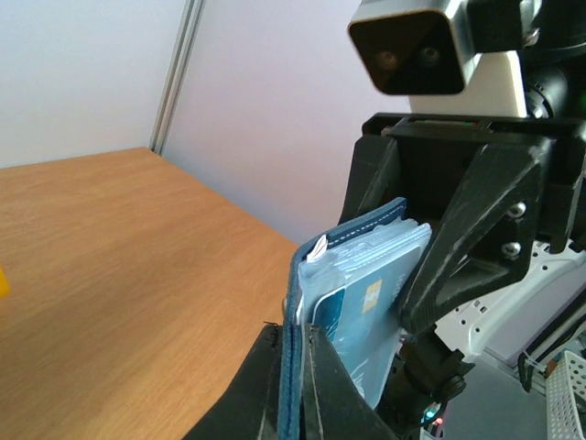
Please report the distance between the lens and the point at column 444, row 333. Measure in cm. Round it.
Depth: 47 cm.

does the point at column 259, row 126 exceed 50 cm in distance from the camera
Return a boolean.
true

What's the distance from my viewpoint to the point at column 529, row 358 (cm)? Round it.
About 73 cm from the camera.

